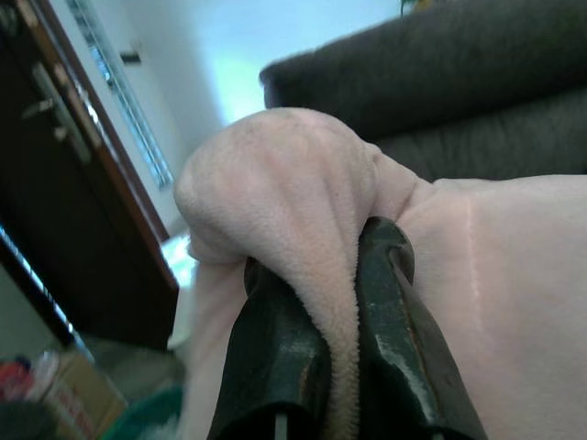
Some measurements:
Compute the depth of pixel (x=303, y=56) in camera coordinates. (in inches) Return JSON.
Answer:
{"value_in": 29.9}
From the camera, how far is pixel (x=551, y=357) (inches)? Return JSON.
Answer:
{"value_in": 3.0}
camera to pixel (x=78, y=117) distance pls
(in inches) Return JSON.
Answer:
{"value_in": 41.6}
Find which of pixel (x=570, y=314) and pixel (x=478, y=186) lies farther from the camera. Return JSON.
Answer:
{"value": "pixel (x=478, y=186)"}
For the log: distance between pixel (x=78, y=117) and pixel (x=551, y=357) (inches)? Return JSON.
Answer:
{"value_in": 48.5}
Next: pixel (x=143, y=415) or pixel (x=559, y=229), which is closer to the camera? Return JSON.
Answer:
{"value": "pixel (x=559, y=229)"}
